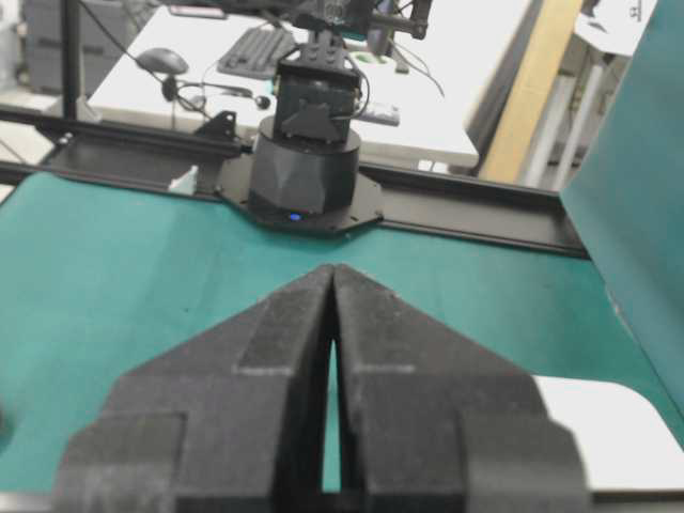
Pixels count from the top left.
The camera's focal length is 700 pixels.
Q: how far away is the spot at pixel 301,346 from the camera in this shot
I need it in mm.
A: around 100 millimeters
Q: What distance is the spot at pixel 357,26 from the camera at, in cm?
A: around 62.7 centimeters
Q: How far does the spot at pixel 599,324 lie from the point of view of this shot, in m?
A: around 0.719 meters
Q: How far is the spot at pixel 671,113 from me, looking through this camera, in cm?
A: around 70.2 centimeters
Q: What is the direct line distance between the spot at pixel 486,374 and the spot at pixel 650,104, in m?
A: around 0.753 meters
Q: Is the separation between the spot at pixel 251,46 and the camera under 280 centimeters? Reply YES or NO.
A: YES
